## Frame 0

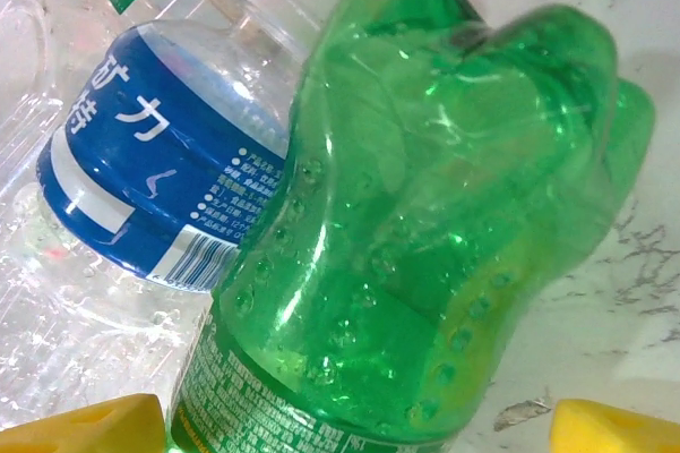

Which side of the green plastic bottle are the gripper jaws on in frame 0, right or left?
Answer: Left
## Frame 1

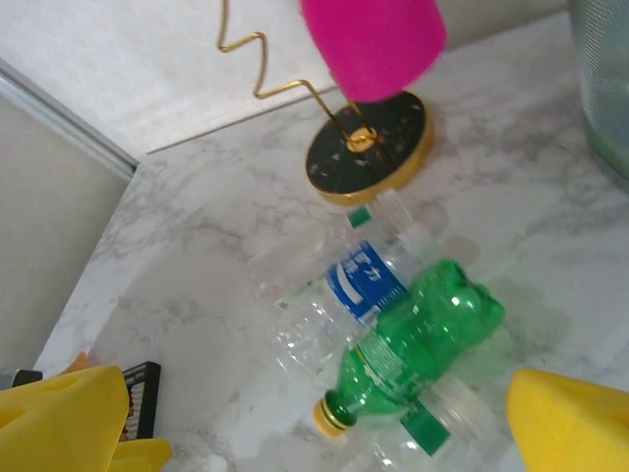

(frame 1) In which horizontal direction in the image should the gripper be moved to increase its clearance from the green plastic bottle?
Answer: Left
